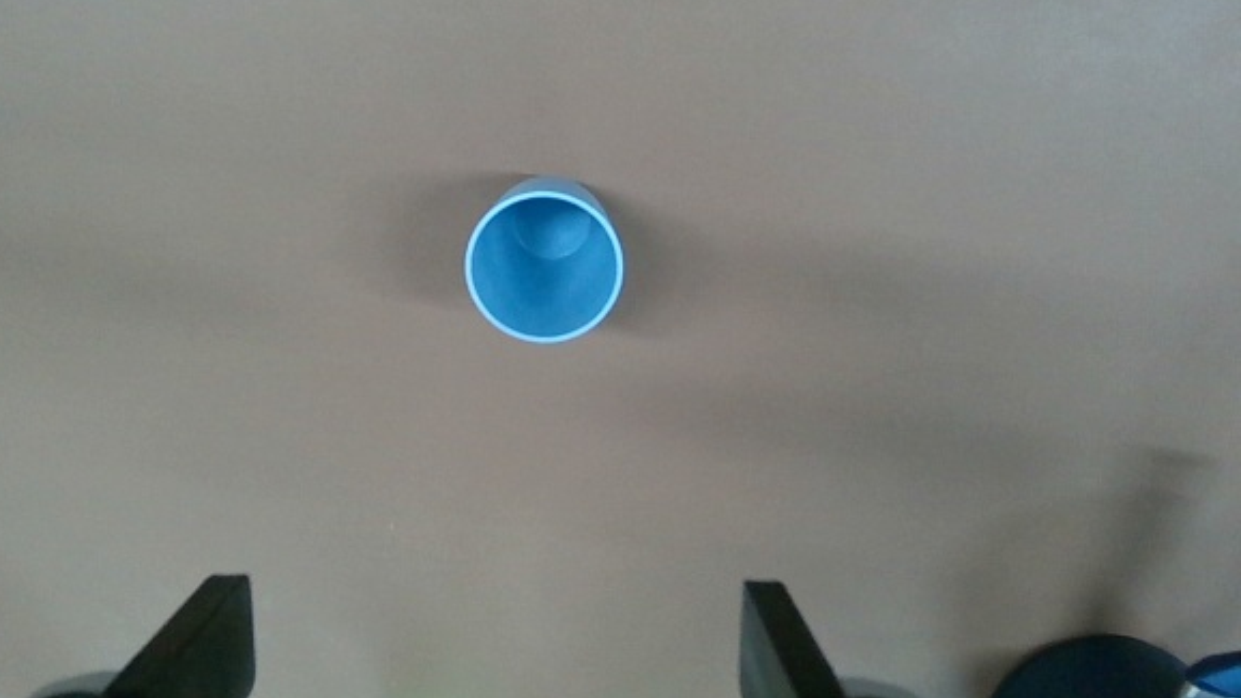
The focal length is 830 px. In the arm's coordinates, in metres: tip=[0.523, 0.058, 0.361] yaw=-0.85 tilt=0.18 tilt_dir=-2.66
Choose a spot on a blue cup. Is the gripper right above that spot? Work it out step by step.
Blue cup: pixel (542, 263)
Where the gripper would land: (559, 226)
Error right in the image ≈ -0.011 m
Error up in the image ≈ -0.021 m
Image right, in the arm's axes = (cos(yaw), sin(yaw)) = (cos(-0.85), sin(-0.85)) = (0.660, -0.751)
Image up, in the arm's axes = (-sin(yaw), cos(yaw)) = (0.751, 0.660)
Move = error right × image right + error up × image up = -0.011 × (0.660, -0.751) + (-0.021) × (0.751, 0.660) = (-0.023, -0.006) m
New position = tip + move = (0.523, 0.058) + (-0.023, -0.006) = (0.500, 0.052) m
Length of the move = √((-0.023)² + (-0.006)²) = 0.024 m
Lined up (within 0.02 m)? 0.024 ≥ 0.02, so no
